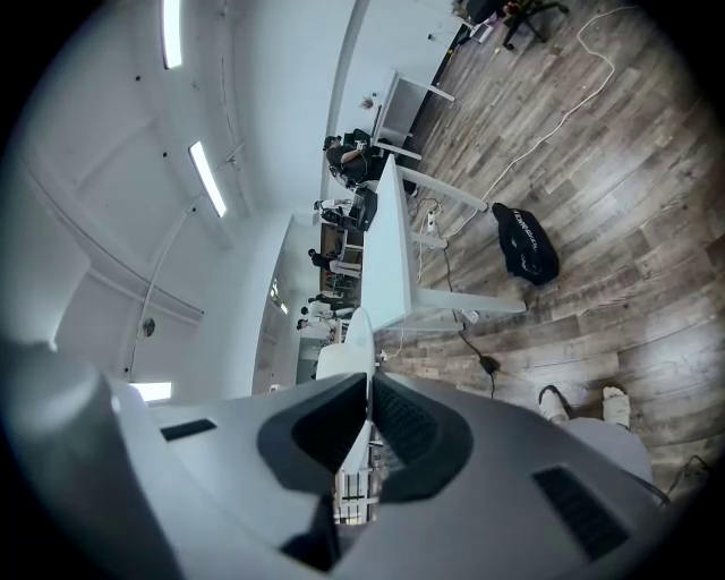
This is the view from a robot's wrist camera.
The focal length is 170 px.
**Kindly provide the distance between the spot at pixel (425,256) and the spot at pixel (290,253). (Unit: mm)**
3880 mm

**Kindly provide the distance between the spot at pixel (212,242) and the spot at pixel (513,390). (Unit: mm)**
4695 mm

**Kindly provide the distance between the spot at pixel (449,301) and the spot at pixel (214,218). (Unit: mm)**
3840 mm

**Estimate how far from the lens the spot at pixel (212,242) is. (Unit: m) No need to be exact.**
2.74 m

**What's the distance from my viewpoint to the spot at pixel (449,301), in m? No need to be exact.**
0.56 m

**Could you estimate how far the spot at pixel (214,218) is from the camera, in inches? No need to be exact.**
95 in

